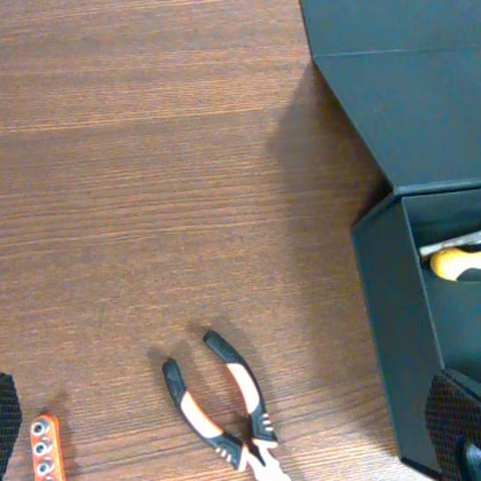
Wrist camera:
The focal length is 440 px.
Operator: With pixel rows counted downward from the top edge, which has the larger row number, the yellow-black screwdriver near (x=460, y=266) or the orange-and-black pliers near (x=243, y=454)? Format: JSON
Robot: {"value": "the orange-and-black pliers"}
Operator: Annotating this image, I draw a line starting at the gripper and ending at the yellow-black screwdriver near (x=460, y=266). Does it head right or left? Format: JSON
Robot: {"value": "right"}
Operator: If you listed the objects in the order a Hebrew reader scans a line, which comes first, the yellow-black screwdriver near (x=460, y=266) or the orange-and-black pliers near (x=243, y=454)? Format: JSON
Robot: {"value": "the yellow-black screwdriver"}
